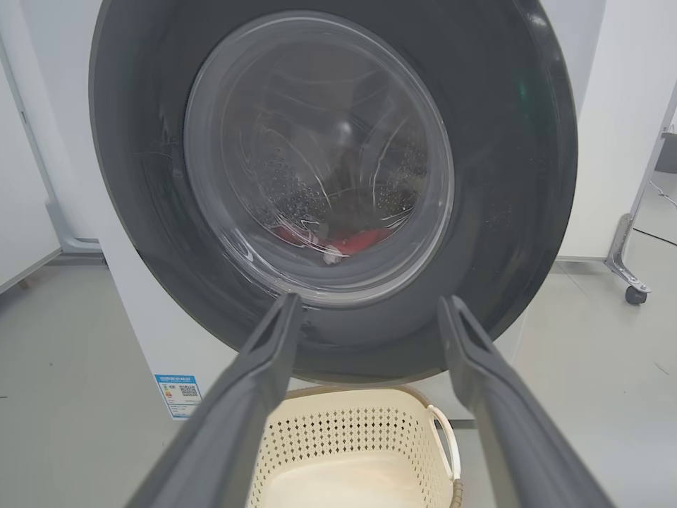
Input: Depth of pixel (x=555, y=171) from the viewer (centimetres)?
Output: 25.2 cm
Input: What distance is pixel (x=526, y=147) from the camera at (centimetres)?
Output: 26.5 cm
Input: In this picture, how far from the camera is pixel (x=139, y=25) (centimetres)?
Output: 34.2 cm
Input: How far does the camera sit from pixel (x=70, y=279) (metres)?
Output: 1.170 m
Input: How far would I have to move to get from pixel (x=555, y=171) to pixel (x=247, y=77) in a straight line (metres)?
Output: 0.336 m
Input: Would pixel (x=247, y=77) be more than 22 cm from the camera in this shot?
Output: Yep
